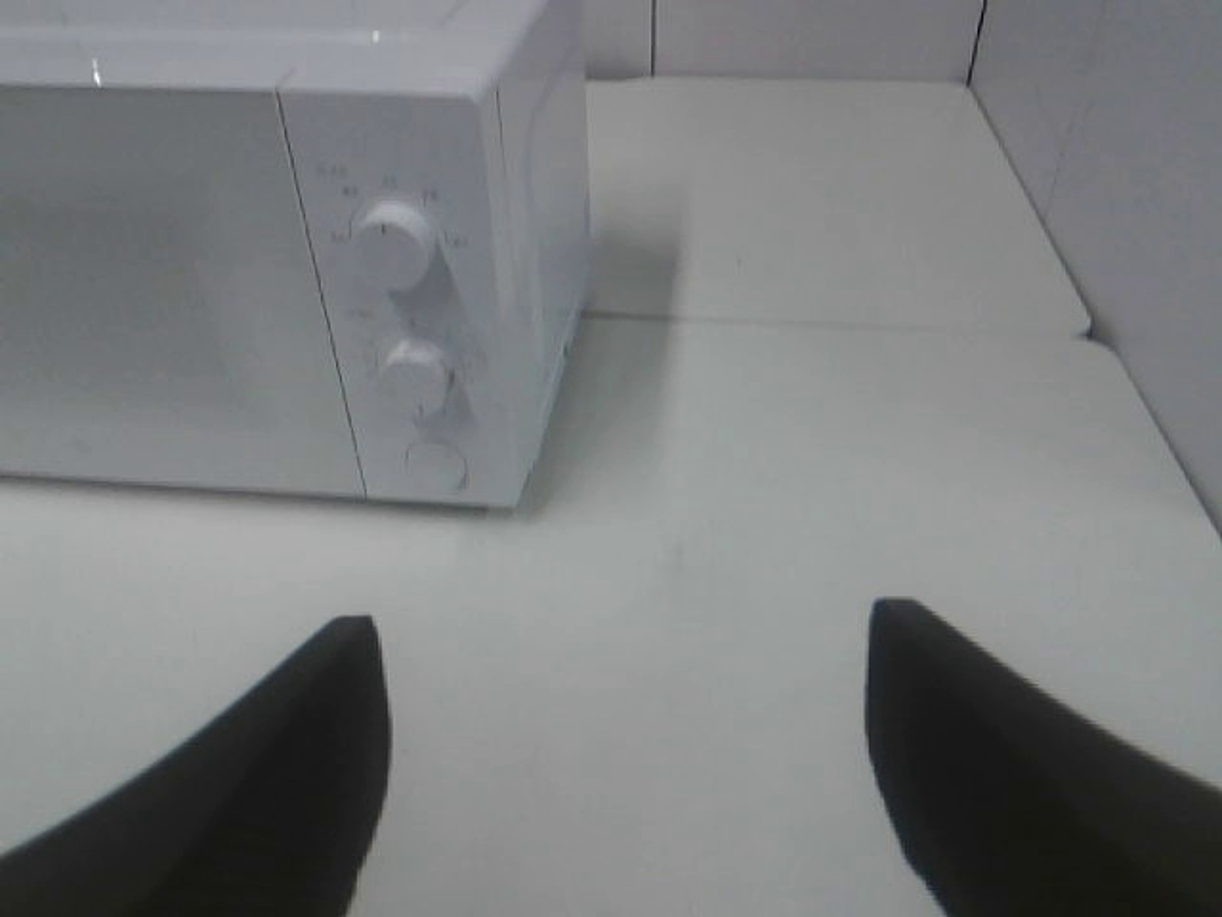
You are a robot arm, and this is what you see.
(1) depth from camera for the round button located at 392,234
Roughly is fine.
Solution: The distance between the camera and the round button located at 392,234 comes out to 440 mm.
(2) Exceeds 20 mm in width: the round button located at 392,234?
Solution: Yes
